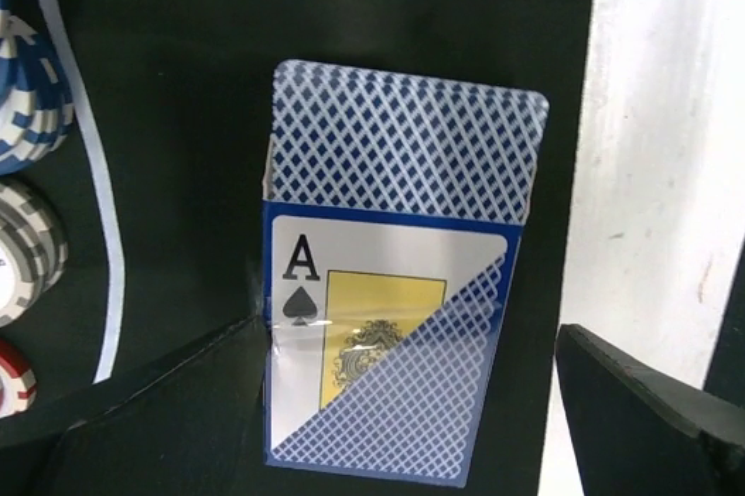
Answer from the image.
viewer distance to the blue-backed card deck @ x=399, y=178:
13.4 cm
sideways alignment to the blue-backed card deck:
0.2 cm to the left
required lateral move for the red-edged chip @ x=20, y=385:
left
